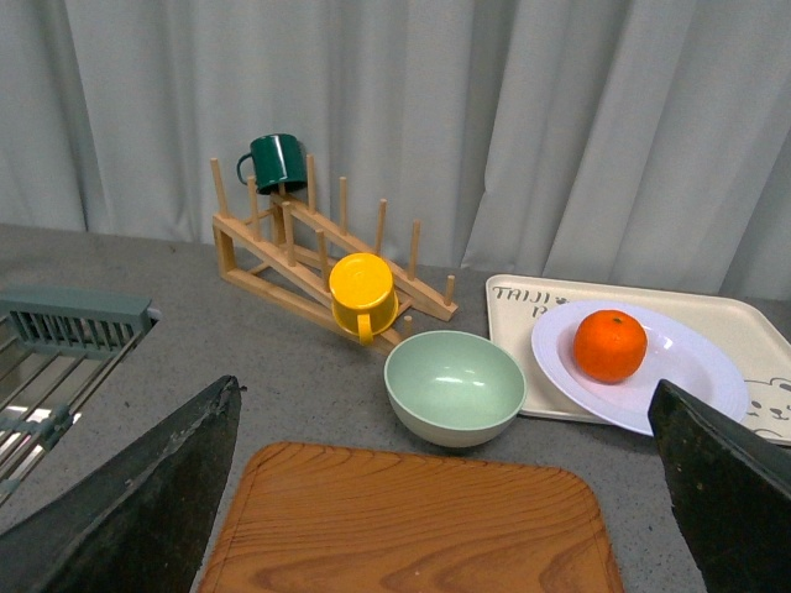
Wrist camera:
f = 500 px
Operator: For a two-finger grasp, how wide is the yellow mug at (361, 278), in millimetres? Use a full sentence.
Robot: The physical width of the yellow mug at (361, 278) comes out to 65 millimetres.
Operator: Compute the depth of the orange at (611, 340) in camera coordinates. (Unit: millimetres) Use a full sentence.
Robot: Seen from the camera, the orange at (611, 340) lies at a depth of 517 millimetres.
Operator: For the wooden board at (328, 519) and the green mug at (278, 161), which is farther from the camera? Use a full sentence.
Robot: Comparing how far the wooden board at (328, 519) and the green mug at (278, 161) are from the camera, the farther is the green mug.
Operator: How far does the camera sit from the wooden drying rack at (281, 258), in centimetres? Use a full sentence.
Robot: From the viewpoint of this photo, the wooden drying rack at (281, 258) is 60.9 centimetres away.
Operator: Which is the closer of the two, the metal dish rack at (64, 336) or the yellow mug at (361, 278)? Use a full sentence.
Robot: Of the metal dish rack at (64, 336) and the yellow mug at (361, 278), the shallower in depth is the yellow mug.
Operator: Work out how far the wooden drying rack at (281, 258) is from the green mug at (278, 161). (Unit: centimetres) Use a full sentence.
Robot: The distance from the wooden drying rack at (281, 258) to the green mug at (278, 161) is 15.7 centimetres.
